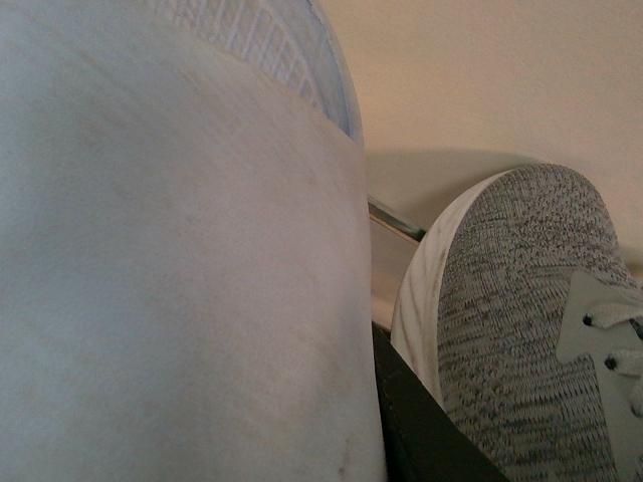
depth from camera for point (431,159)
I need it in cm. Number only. 22.0
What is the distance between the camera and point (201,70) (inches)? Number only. 2.6
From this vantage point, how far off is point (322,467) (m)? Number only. 0.056
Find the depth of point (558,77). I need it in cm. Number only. 16.6
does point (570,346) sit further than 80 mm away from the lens Yep
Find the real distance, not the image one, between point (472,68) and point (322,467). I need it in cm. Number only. 17.3
